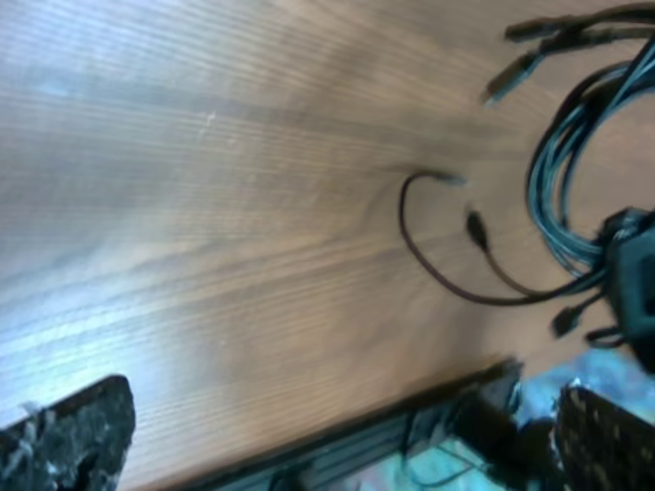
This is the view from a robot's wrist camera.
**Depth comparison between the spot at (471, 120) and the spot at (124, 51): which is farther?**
The spot at (471, 120)

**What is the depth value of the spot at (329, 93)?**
About 31.0 cm

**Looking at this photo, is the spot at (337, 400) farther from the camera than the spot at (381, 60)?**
Yep

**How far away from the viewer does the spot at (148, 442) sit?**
About 32.6 cm

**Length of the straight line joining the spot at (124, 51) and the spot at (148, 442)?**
About 26.2 cm

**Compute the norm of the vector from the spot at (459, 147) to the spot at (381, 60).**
About 12.7 cm

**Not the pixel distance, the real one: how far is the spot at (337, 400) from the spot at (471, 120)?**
About 29.8 cm

